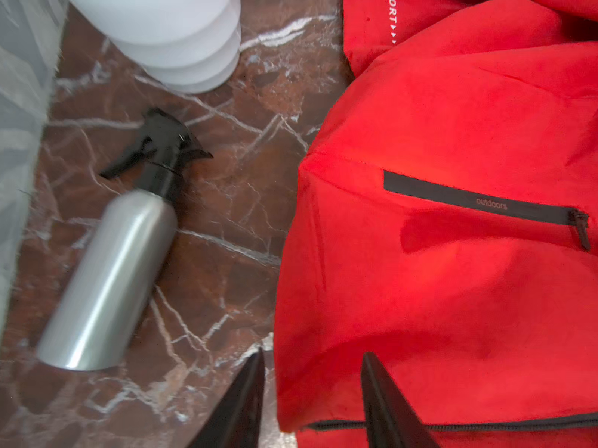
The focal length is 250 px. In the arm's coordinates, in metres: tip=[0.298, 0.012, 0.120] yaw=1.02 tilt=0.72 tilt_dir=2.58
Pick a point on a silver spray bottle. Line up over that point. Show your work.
Silver spray bottle: at (111, 279)
Where the gripper would land: (309, 328)
Gap right in the image ~ -0.136 m
Gap up in the image ~ 0.035 m
Image right, in the arm's axes = (cos(yaw), sin(yaw)) = (cos(1.02), sin(1.02)) = (0.523, 0.852)
Image up, in the arm's axes = (-sin(yaw), cos(yaw)) = (-0.852, 0.523)
Move = gap right * image right + gap up * image up = -0.136 * (0.523, 0.852) + 0.035 * (-0.852, 0.523) = (-0.101, -0.098) m
Target = tip + move = (0.298, 0.012) + (-0.101, -0.098) = (0.197, -0.086) m
Length of the move = sqrt((-0.101)**2 + (-0.098)**2) = 0.141 m
Lined up before the move (within 0.02 m)? 0.141 >= 0.02, so no
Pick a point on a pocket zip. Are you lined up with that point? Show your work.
Pocket zip: at (480, 202)
Where the gripper would land: (309, 328)
Gap right in the image ~ 0.145 m
Gap up in the image ~ 0.094 m
Image right, in the arm's axes = (cos(yaw), sin(yaw)) = (cos(1.02), sin(1.02)) = (0.523, 0.852)
Image up, in the arm's axes = (-sin(yaw), cos(yaw)) = (-0.852, 0.523)
Move = gap right * image right + gap up * image up = 0.145 * (0.523, 0.852) + 0.094 * (-0.852, 0.523) = (-0.004, 0.173) m
Target = tip + move = (0.298, 0.012) + (-0.004, 0.173) = (0.294, 0.185) m
Length of the move = sqrt((-0.004)**2 + 0.173**2) = 0.173 m
Lined up (within 0.02 m)? 0.173 >= 0.02, so no
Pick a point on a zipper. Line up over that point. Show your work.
Zipper: at (538, 425)
Where the gripper would land: (309, 328)
Gap right in the image ~ 0.149 m
Gap up in the image ~ -0.053 m
Image right, in the arm's axes = (cos(yaw), sin(yaw)) = (cos(1.02), sin(1.02)) = (0.523, 0.852)
Image up, in the arm's axes = (-sin(yaw), cos(yaw)) = (-0.852, 0.523)
Move = gap right * image right + gap up * image up = 0.149 * (0.523, 0.852) + (-0.053) * (-0.852, 0.523) = (0.123, 0.099) m
Target = tip + move = (0.298, 0.012) + (0.123, 0.099) = (0.421, 0.111) m
Length of the move = sqrt(0.123**2 + 0.099**2) = 0.158 m
Lined up before the move (within 0.02 m)? 0.158 >= 0.02, so no
